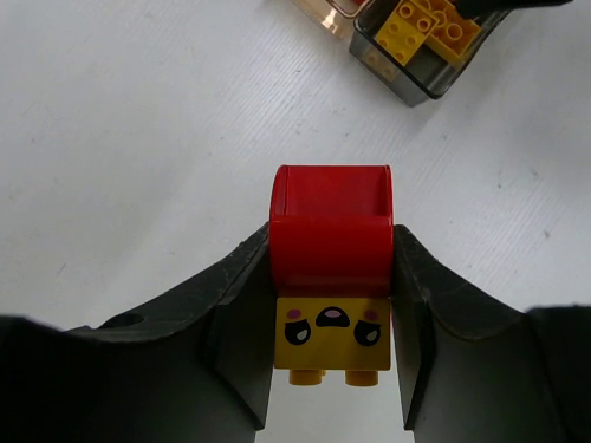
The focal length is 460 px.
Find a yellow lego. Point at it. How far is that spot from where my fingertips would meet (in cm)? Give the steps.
Where the fingertips would meet: pixel (333, 233), depth ~ 14.9 cm
Yellow lego: pixel (339, 334), depth ~ 12.3 cm
Ahead = object depth - fingertip depth = 12.3 - 14.9 = -2.6 cm
Right of the fingertips ~ 0.3 cm
Down from the fingertips ~ 2.4 cm
Total distance = sqrt(ahead**2 + right**2 + down**2) = sqrt((-2.6)**2 + 0.3**2 + 2.4**2) = 3.6 cm
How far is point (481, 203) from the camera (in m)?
0.392
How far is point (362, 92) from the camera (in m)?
0.379
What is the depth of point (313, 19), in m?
0.372
